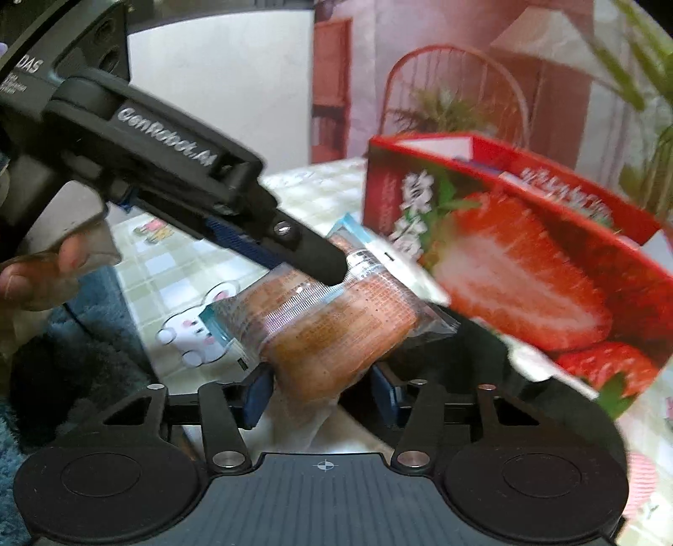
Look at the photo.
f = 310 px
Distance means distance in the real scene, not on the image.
Quick check: how far is point [382, 324] from point [395, 191]? Roughly is fine.
The distance is about 17 centimeters.
am i right that point [195, 44] is further from camera than point [375, 327]
True or false?
True
distance point [195, 44] and point [332, 339]
Roughly is fine.
Straight line: 125 centimeters.
Please determine whether point [395, 191] is closer to the camera than point [382, 324]. True or false?
False
Kindly provide the distance between point [375, 327] and point [546, 243]. Roughly is fine.
The distance is about 14 centimeters.
Point [546, 243] is how far from the camera? Roughly is fine.
Close to 17 centimeters.
Depth reading at point [479, 276]? Roughly is fine.
It's 23 centimeters away.
Depth to point [332, 339], please. Roughly is fine.
Depth: 15 centimeters.
